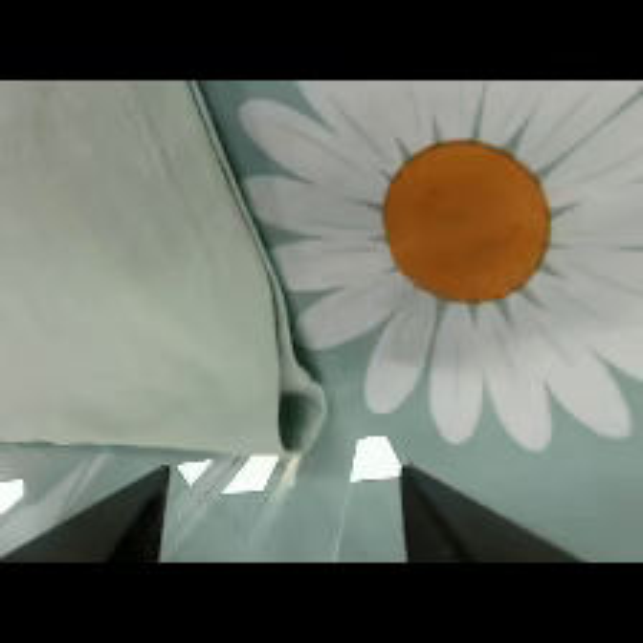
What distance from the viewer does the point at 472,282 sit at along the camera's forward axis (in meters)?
0.157

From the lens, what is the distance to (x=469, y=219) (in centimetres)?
14.9

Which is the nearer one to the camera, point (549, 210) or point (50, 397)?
point (549, 210)

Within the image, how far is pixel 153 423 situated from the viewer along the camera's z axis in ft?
0.776

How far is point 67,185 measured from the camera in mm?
202

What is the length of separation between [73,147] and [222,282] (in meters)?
0.059

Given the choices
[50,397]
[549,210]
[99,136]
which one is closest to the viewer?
[549,210]

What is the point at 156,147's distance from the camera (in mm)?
180

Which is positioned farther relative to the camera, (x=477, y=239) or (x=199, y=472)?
(x=199, y=472)

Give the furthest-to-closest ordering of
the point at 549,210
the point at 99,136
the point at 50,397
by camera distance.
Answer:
the point at 50,397, the point at 99,136, the point at 549,210

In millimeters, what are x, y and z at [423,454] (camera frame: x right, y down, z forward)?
(42, 28, 191)

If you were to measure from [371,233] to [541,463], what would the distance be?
7.5 centimetres

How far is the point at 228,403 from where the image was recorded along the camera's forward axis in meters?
0.215

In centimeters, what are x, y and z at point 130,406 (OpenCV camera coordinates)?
(-5.4, 1.7, 23.8)

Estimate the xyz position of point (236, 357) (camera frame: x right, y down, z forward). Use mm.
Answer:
(-13, 0, 204)

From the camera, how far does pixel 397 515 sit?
8.25 inches

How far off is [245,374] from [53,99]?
98mm

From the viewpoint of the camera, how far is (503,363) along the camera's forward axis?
16.3cm

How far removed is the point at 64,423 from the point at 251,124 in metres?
0.152

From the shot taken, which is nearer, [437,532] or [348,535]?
[437,532]

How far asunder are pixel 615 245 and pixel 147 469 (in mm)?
183

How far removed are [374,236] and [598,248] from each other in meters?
0.050

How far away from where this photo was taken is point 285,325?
0.619 ft
